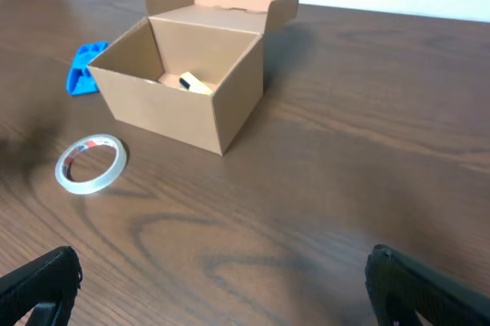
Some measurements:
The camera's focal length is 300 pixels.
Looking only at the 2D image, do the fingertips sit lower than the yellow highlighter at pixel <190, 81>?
Yes
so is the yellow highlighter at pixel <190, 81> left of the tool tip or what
Yes
